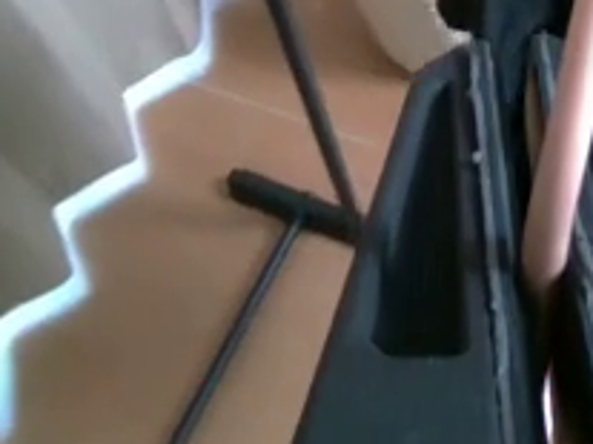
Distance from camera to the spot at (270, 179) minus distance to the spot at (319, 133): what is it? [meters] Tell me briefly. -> Looks like 0.3 m.
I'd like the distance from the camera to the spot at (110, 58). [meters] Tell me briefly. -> Roughly 1.4 m.
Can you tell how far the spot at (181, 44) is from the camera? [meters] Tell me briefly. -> It's 1.5 m away.
